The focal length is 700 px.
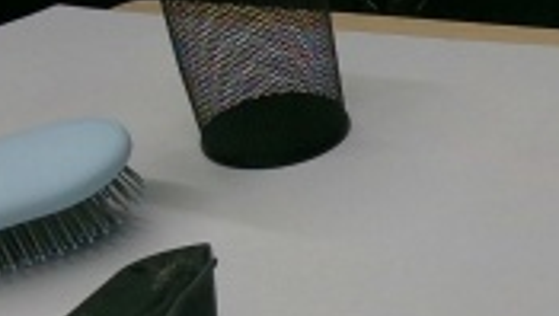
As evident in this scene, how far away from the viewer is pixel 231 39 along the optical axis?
34.0 cm

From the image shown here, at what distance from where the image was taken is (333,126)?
37.7 cm

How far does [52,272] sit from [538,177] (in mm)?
222

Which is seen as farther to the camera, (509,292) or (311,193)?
(311,193)

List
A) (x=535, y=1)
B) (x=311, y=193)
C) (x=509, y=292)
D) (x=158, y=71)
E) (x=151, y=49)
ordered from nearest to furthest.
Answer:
(x=509, y=292) → (x=311, y=193) → (x=158, y=71) → (x=151, y=49) → (x=535, y=1)

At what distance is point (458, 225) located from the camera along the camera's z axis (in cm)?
29.5

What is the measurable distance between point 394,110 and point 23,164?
19.6cm

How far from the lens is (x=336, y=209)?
0.325m

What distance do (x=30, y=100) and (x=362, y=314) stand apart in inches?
13.12

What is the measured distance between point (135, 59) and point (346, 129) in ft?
0.732

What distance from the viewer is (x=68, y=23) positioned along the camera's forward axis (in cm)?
65.5

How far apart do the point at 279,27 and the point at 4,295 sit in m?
0.166

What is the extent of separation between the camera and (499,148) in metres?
0.347

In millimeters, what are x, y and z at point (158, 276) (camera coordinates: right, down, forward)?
(-14, 15, 89)

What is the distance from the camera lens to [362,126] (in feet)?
1.304

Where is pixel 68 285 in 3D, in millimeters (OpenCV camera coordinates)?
(-85, 54, 308)

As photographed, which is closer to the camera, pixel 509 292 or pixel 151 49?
pixel 509 292

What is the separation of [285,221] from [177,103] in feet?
0.562

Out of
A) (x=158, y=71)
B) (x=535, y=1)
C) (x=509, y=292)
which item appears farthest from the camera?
(x=535, y=1)

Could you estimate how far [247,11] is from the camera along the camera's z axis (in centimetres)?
33.4

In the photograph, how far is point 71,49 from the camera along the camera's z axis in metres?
0.596

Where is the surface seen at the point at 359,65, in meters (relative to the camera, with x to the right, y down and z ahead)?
(0.056, -0.062, 0.481)

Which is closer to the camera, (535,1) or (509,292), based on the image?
(509,292)
